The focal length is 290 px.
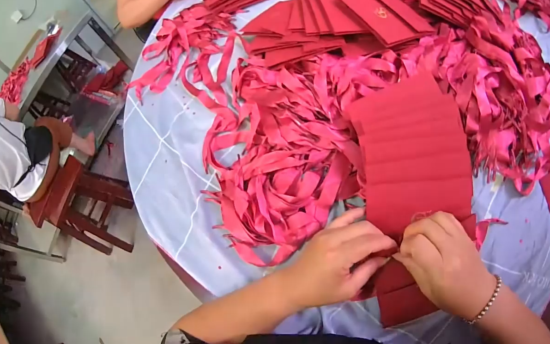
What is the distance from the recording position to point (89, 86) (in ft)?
6.077

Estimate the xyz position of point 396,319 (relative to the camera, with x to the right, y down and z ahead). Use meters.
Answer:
(0.160, 0.202, 0.321)

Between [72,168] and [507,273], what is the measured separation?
162.3cm

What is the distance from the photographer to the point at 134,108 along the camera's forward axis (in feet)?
1.970

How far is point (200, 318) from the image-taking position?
1.113 feet

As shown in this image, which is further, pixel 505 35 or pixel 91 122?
pixel 91 122

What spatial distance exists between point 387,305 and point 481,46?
0.430 metres

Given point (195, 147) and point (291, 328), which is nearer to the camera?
point (291, 328)

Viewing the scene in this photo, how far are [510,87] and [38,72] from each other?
2051 mm

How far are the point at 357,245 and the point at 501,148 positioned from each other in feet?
1.003

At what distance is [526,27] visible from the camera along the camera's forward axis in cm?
39.8

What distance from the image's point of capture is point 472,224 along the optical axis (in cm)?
27.4

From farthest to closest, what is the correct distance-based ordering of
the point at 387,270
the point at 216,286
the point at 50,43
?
the point at 50,43 → the point at 216,286 → the point at 387,270

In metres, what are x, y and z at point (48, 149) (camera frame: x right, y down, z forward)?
(-1.146, -0.093, 1.093)

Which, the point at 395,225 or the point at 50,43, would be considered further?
the point at 50,43

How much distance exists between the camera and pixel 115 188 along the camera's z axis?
4.816 ft

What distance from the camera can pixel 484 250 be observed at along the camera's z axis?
32.1 centimetres

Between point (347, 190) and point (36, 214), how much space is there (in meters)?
1.552

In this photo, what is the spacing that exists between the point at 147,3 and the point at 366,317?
98.5 centimetres

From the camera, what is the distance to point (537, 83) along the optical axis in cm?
31.1

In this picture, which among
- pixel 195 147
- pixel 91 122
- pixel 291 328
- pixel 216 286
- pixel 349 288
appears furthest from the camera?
pixel 91 122

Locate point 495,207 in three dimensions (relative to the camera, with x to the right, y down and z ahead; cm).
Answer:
(33.0, 5.9, 33.3)

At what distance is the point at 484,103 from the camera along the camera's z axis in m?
0.311
